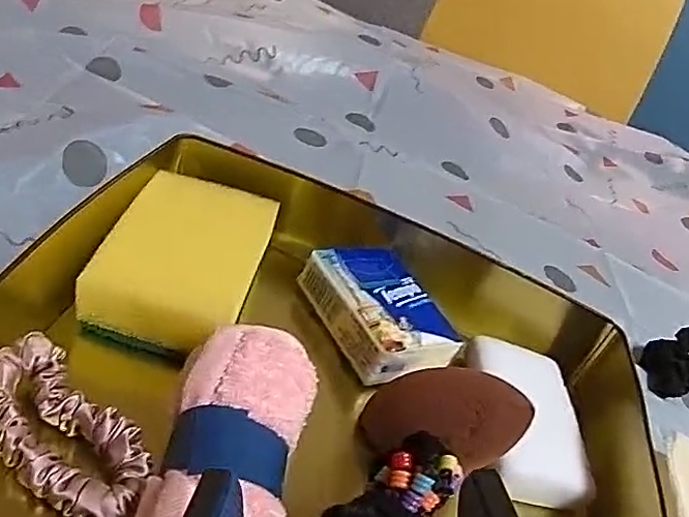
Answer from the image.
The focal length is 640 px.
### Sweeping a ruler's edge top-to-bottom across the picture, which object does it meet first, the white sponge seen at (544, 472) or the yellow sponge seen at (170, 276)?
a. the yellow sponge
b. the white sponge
a.

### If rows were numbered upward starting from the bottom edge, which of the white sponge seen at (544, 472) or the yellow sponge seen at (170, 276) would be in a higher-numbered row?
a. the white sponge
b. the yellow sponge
b.

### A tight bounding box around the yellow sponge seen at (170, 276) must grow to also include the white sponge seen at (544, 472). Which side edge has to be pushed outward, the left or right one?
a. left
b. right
b.

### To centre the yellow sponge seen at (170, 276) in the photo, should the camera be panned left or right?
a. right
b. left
b.

